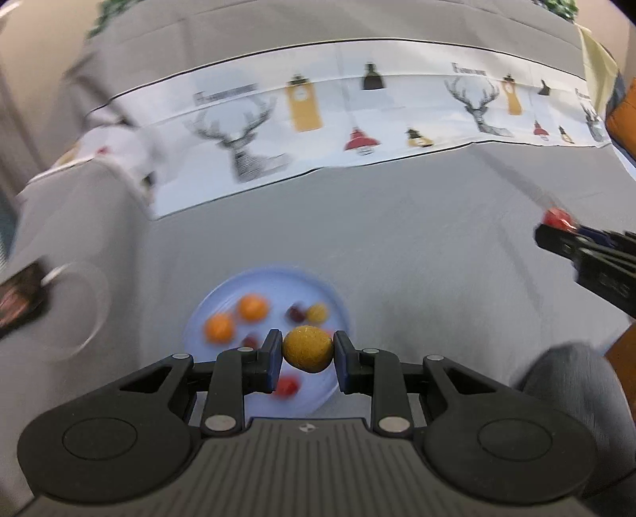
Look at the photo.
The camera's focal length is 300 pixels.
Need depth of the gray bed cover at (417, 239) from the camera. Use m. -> About 0.430 metres from the camera.
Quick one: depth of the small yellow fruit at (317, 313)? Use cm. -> Maybe 34.4 centimetres.
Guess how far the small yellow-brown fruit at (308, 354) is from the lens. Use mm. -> Roughly 129 millimetres from the viewpoint.
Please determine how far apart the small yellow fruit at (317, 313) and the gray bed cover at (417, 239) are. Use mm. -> About 202 millimetres apart.
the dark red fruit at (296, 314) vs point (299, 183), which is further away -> I'd go with point (299, 183).
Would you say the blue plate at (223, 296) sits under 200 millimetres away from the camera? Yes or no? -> No
